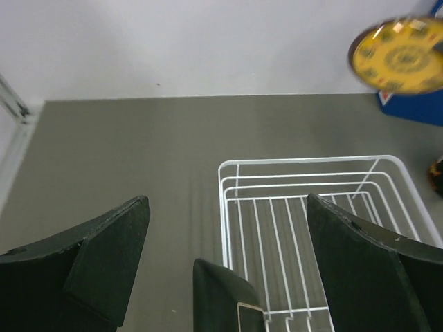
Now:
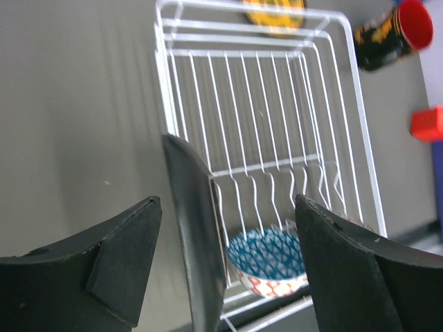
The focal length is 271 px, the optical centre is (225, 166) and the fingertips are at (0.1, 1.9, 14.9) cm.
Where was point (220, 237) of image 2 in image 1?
out of view
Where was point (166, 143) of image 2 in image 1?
[196, 265]
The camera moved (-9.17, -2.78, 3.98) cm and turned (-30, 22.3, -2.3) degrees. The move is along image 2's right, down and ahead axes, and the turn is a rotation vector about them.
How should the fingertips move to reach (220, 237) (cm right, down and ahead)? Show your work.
Match in image 1: out of view, so can't triangulate
Depth: about 25.2 cm
Right of the camera = (x - centre x) * depth / focal length = (220 - 225) * 25.2 / 271 = -0.5 cm
Down from the camera = (y - centre y) * depth / focal length = (237 - 166) * 25.2 / 271 = 6.6 cm
From the fingertips = (right, down, depth) - fingertips = (-0.5, 6.6, 25.2) - (0.1, 1.9, 14.9) = (-0.6, 4.7, 10.3) cm
Is that point where the fingertips would close? no
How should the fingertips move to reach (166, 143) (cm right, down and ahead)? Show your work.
Match in image 1: (196, 265)
Lens distortion: small
With the camera's turn undone = (196, 265) rotated by (30, -22.3, 2.3) degrees = (79, 116)
Disparity in x = 79 - 166 = -87 px
Pixels from centre = 79 - 225 = -146 px
Depth = (focal length * move right - pixels from centre * move ahead) / disparity = (271 * (-9.17) - (-146) * 3.98) / (-87) = (-2485.07 - (-581.08)) / (-87) = -1903.99 / (-87) = 21.9 cm
Right of the camera = (x - centre x) * depth / focal length = (166 - 225) * 21.9 / 271 = -4.8 cm
Down from the camera = (y - centre y) * depth / focal length = (143 - 166) * 21.9 / 271 = -1.9 cm
From the fingertips = (right, down, depth) - fingertips = (-4.8, -1.9, 21.9) - (0.1, 1.9, 14.9) = (-4.9, -3.8, 7.0) cm
Is that point where the fingertips would close? no
